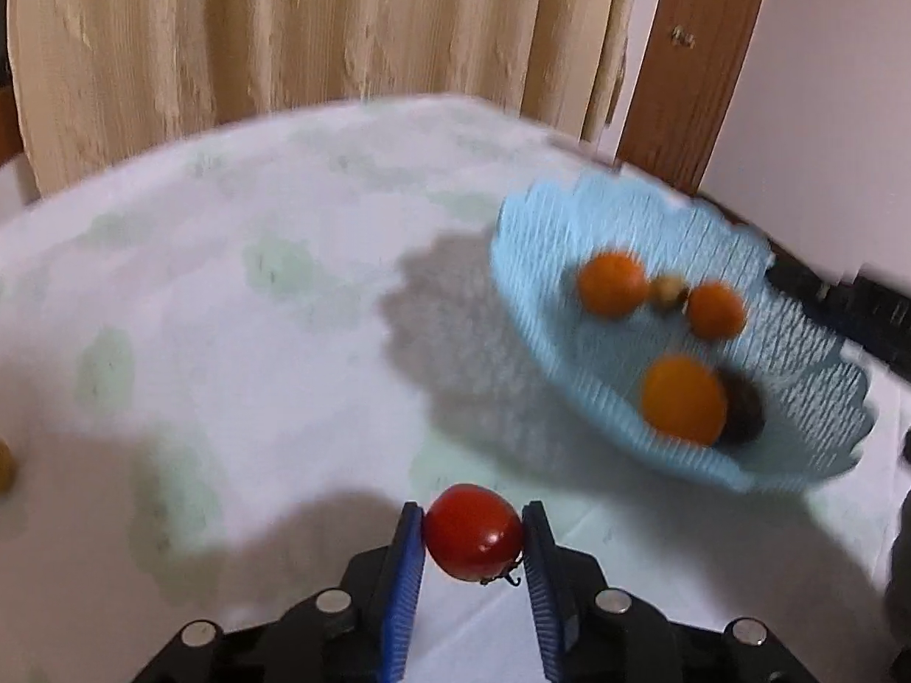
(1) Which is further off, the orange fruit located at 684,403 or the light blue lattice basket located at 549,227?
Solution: light blue lattice basket
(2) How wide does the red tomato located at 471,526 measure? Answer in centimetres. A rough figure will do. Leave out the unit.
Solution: 3
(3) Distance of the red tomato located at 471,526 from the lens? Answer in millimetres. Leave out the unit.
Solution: 108
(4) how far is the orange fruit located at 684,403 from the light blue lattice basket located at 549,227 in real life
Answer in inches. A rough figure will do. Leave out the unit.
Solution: 5
